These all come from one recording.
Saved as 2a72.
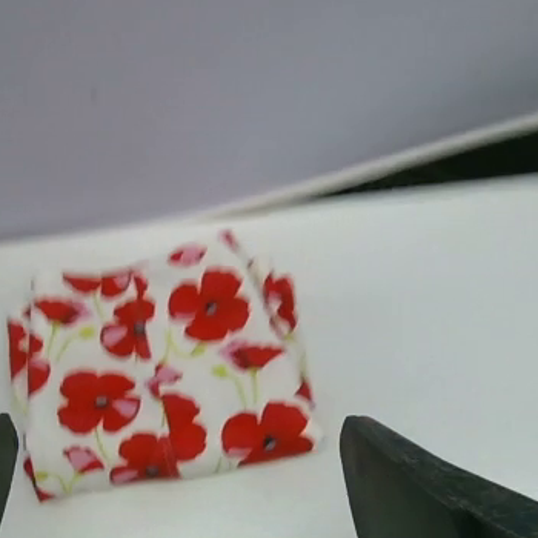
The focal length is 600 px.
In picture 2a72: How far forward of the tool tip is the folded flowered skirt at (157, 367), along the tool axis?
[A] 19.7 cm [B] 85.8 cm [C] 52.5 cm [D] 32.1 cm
[A] 19.7 cm
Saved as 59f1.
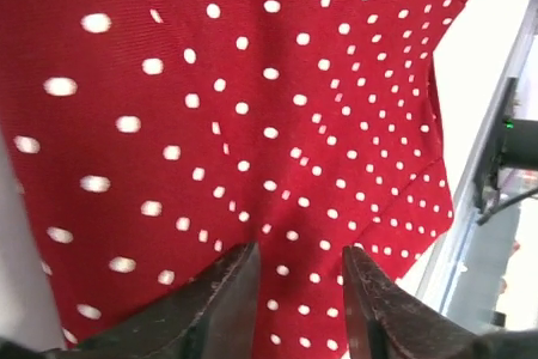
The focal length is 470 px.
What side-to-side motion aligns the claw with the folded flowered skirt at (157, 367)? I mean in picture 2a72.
left 1.6 cm
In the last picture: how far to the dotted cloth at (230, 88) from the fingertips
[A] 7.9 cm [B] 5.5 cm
[B] 5.5 cm
